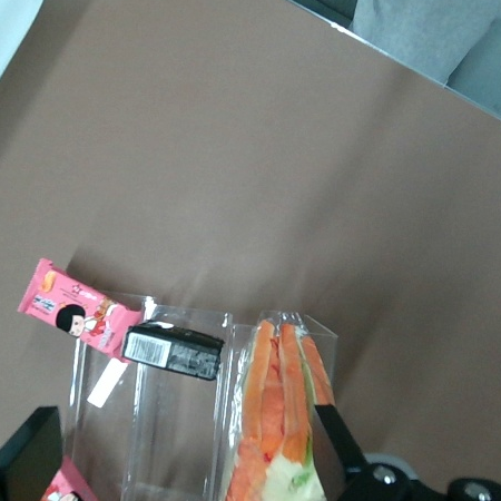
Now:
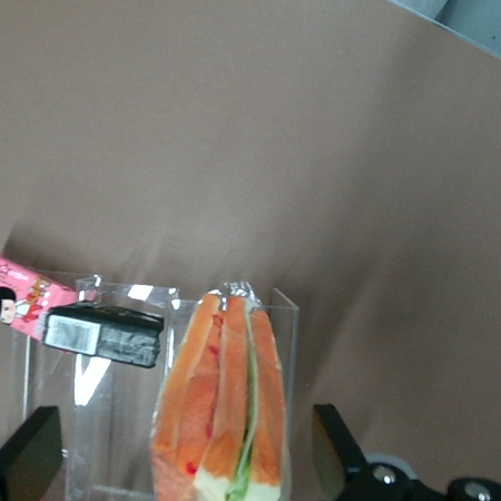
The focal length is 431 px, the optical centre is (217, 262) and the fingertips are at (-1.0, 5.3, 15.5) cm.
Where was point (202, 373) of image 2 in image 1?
[269, 385]
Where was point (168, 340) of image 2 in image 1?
[229, 357]
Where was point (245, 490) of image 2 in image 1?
[308, 476]
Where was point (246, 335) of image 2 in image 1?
[300, 357]
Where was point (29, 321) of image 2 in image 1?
[95, 335]
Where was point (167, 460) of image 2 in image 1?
[252, 449]
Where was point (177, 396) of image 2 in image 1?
[255, 402]
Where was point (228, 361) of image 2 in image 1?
[289, 377]
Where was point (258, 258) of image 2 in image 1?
[293, 287]
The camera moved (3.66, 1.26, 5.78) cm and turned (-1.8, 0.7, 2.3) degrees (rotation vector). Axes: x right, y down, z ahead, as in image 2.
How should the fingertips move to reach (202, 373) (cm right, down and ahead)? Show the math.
In image 1: (269, 385)
Lens distortion: small
Without the rotation = (269, 385) rotated by (1.8, -0.7, -2.3) degrees = (268, 368)
Disparity in x = 268 − 202 = 66 px
Pixels from centre = 268 − 217 = 51 px
Depth = (focal length × move right − pixels from centre × move ahead) / disparity = (431 × 3.66 − 51 × 5.78) / 66 = (1577.46 − 294.78) / 66 = 1282.68 / 66 = 19.4 cm
Right of the camera = (x − centre x) × depth / focal length = (202 − 217) × 19.4 / 431 = -0.7 cm
Down from the camera = (y − centre y) × depth / focal length = (373 − 262) × 19.4 / 431 = 5.0 cm
From the fingertips = (right, down, depth) − fingertips = (-0.7, 5.0, 19.4) − (-1.0, 5.3, 15.5) = (0.3, -0.3, 3.9) cm
If I closed now, would that point be between the fingertips? no
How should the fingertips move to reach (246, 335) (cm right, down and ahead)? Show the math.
In image 1: (300, 357)
Lens distortion: small
Without the rotation = (300, 357) rotated by (1.8, -0.7, -2.3) degrees = (297, 339)
Disparity in x = 297 − 246 = 51 px
Pixels from centre = 297 − 217 = 80 px
Depth = (focal length × move right − pixels from centre × move ahead) / disparity = (431 × 3.66 − 80 × 5.78) / 51 = (1577.46 − 462.4) / 51 = 1115.06 / 51 = 21.9 cm
Right of the camera = (x − centre x) × depth / focal length = (246 − 217) × 21.9 / 431 = 1.5 cm
Down from the camera = (y − centre y) × depth / focal length = (335 − 262) × 21.9 / 431 = 3.7 cm
From the fingertips = (right, down, depth) − fingertips = (1.5, 3.7, 21.9) − (-1.0, 5.3, 15.5) = (2.5, -1.6, 6.4) cm
If I closed now, would that point be between the fingertips? no
